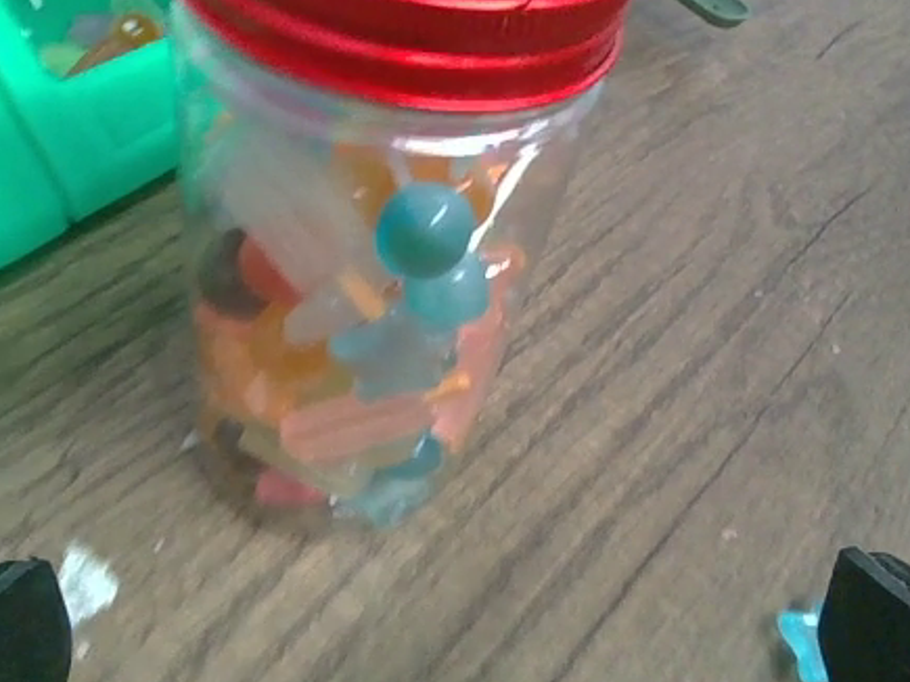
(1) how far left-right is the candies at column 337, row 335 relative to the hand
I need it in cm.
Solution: left: 1.7 centimetres
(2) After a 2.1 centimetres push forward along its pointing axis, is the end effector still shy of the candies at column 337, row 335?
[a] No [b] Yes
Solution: [b]
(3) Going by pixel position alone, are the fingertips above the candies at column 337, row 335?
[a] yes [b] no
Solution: [b]
